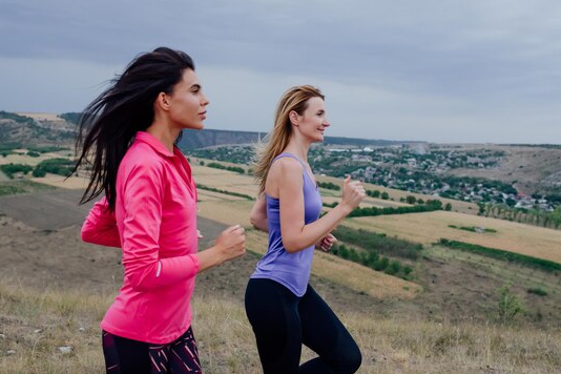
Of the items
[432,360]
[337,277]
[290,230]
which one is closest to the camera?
[290,230]

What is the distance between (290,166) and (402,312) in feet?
82.0

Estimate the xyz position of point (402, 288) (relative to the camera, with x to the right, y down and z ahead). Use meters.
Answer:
(7.92, 6.56, 31.03)

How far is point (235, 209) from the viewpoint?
149 ft

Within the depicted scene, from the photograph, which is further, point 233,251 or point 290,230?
point 290,230

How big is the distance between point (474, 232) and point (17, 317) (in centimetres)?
4689

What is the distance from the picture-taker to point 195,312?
7.11m

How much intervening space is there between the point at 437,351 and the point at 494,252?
127 ft

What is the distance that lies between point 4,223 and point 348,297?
2641 cm

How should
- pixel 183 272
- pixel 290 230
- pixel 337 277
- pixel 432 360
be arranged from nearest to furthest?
pixel 183 272 → pixel 290 230 → pixel 432 360 → pixel 337 277

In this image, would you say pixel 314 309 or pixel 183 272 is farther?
pixel 314 309

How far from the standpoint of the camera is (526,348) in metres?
5.90

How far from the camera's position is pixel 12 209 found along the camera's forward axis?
40964 mm

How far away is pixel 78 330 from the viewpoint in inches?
226

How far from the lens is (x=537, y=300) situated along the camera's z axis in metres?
30.6

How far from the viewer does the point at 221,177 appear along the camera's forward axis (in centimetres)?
7192

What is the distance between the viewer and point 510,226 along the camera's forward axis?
52193 mm

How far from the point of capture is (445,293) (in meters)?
31.1

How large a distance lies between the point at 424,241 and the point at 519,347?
127 feet

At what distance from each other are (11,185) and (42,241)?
75.8 feet

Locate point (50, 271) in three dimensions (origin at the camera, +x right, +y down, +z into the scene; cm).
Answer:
(-1309, 483, 2785)

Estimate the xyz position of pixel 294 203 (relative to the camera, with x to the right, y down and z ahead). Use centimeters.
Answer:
(8, 9, 262)

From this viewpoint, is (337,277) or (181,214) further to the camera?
(337,277)
